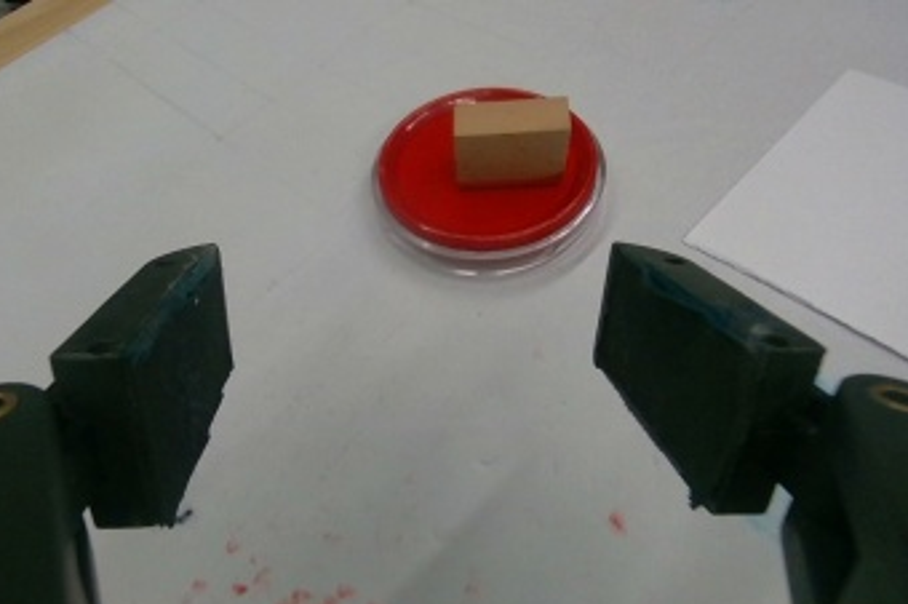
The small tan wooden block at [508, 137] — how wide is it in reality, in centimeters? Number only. 3.5
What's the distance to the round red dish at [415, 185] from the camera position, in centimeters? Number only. 20.2
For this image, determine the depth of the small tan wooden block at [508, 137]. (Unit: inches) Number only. 7.0
